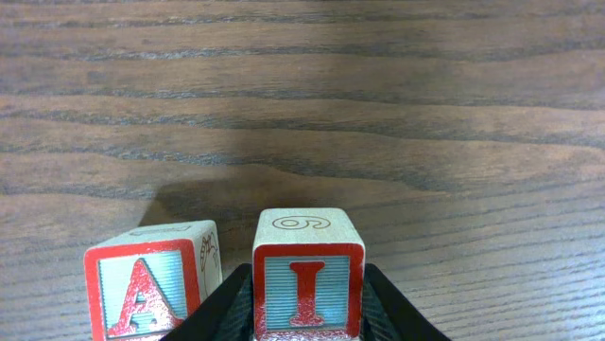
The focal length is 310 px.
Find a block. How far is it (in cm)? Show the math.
Location: (307, 249)
Opposite edges: (253, 274), (362, 274)
Apparent span = 362 - 253 = 109 px
True span ≈ 2.9 cm
Depth = focal length · true span / apparent span = 310 · 2.9 / 109 = 8.2 cm
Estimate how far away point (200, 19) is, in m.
0.11
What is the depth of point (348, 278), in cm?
8.1
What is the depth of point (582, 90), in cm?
12.7
